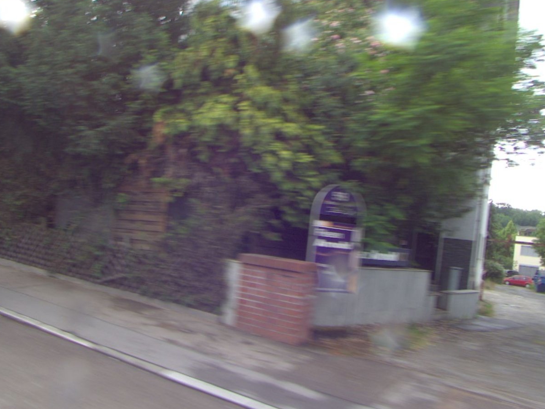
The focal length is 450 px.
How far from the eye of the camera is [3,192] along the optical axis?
35.6 feet

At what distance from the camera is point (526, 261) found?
268ft

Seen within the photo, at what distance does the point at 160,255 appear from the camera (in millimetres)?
7265

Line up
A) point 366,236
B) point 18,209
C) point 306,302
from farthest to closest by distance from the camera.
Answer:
point 18,209, point 366,236, point 306,302

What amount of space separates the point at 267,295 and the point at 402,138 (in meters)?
3.05

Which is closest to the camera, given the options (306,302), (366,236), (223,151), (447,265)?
(306,302)

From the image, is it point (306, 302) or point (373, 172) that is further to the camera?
point (373, 172)

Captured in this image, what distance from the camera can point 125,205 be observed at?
748cm

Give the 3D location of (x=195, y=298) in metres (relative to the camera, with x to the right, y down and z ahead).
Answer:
(-1.19, 1.37, 6.74)

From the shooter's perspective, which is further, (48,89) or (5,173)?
(5,173)

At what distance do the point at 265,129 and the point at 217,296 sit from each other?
2449 millimetres

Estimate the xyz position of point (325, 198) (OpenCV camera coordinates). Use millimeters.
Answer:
(834, -85, 7256)

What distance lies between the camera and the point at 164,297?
703cm

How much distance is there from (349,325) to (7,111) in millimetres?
7225

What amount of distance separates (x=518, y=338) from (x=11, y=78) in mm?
12519

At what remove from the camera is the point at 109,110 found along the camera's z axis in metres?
7.45

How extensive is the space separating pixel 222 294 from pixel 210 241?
0.78 meters

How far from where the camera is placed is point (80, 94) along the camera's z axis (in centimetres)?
683

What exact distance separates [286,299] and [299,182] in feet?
5.75

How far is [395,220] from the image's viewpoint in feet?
27.8

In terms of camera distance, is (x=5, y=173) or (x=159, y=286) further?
(x=5, y=173)

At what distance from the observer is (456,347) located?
28.0 ft

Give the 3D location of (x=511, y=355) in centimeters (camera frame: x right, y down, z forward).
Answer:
(450, 275, 877)
